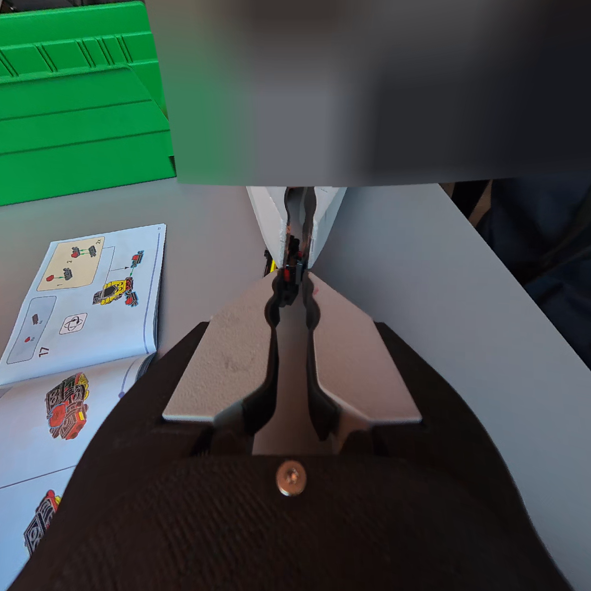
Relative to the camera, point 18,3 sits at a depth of 20.6 in.
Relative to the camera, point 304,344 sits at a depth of 7.2 in.
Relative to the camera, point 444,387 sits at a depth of 2.8 in.
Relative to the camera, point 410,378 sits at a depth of 2.9 in.
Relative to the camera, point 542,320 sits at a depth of 7.5 in.
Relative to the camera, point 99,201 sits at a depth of 10.7 in.
